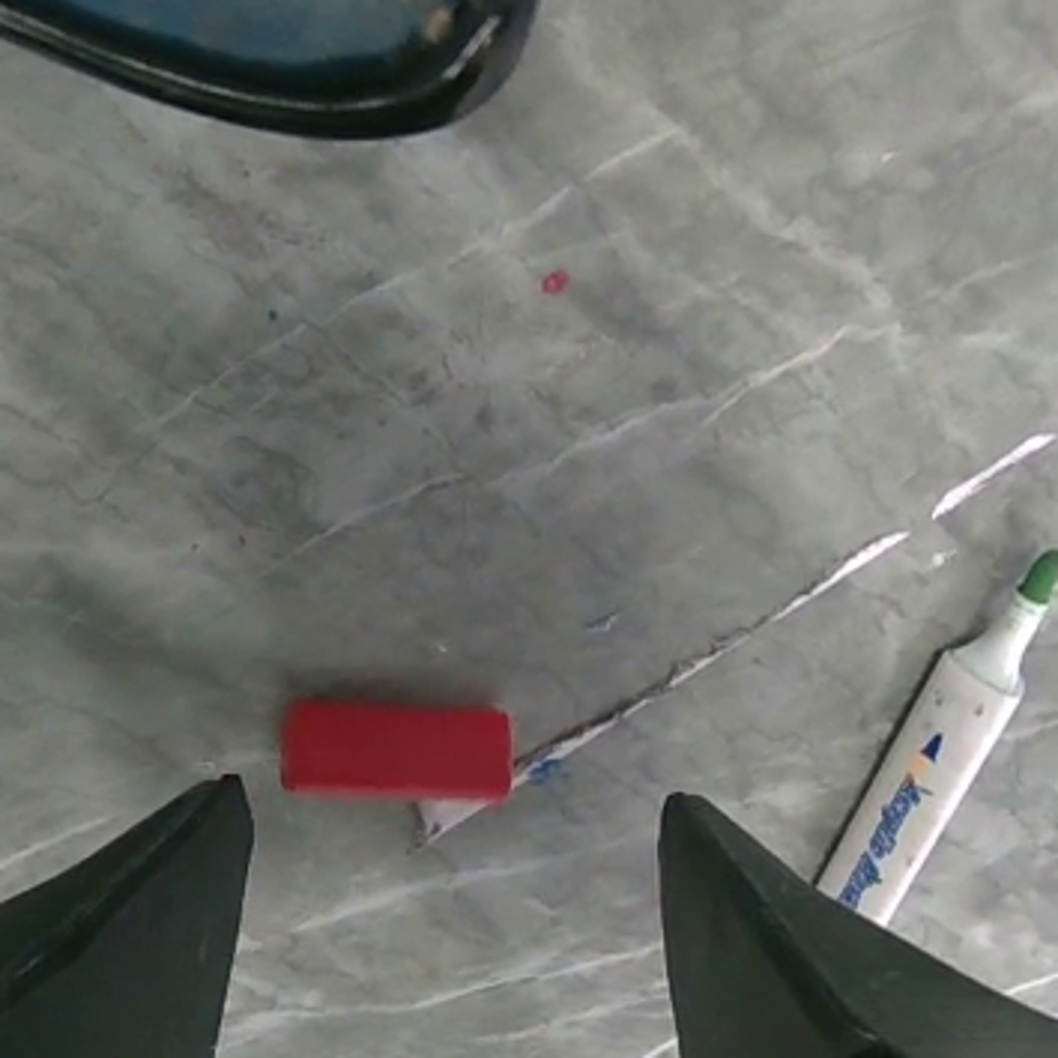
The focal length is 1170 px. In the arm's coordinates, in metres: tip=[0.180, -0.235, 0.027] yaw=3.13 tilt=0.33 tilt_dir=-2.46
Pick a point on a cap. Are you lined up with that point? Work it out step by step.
Cap: at (398, 751)
Going straight down, the gripper lands at: (431, 746)
Offset right in the picture ≈ -0.005 m
Offset up in the picture ≈ -0.001 m
Picture right, in the arm's axes = (cos(yaw), sin(yaw)) = (cos(3.13), sin(3.13)) = (-1.000, 0.012)
Picture up, in the arm's axes = (-sin(yaw), cos(yaw)) = (-0.012, -1.000)
Move = offset right × picture right + offset up × picture up = -0.005 × (-1.000, 0.012) + (-0.001) × (-0.012, -1.000) = (0.005, 0.001) m
Target = tip + move = (0.180, -0.235) + (0.005, 0.001) = (0.185, -0.234) m
Length of the move = √(0.005² + 0.001²) = 0.005 m
Lined up (within 0.02 m)? 0.005 < 0.02, so yes
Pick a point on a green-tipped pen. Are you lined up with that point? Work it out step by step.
Green-tipped pen: at (942, 751)
Going straight down, the gripper lands at: (431, 746)
Offset right in the picture ≈ 0.077 m
Offset up in the picture ≈ -0.012 m
Picture right, in the arm's axes = (cos(yaw), sin(yaw)) = (cos(3.13), sin(3.13)) = (-1.000, 0.012)
Picture up, in the arm's axes = (-sin(yaw), cos(yaw)) = (-0.012, -1.000)
Move = offset right × picture right + offset up × picture up = 0.077 × (-1.000, 0.012) + (-0.012) × (-0.012, -1.000) = (-0.077, 0.013) m
Target = tip + move = (0.180, -0.235) + (-0.077, 0.013) = (0.103, -0.222) m
Length of the move = √((-0.077)² + 0.013²) = 0.078 m
Lined up (within 0.02 m)? 0.078 ≥ 0.02, so no
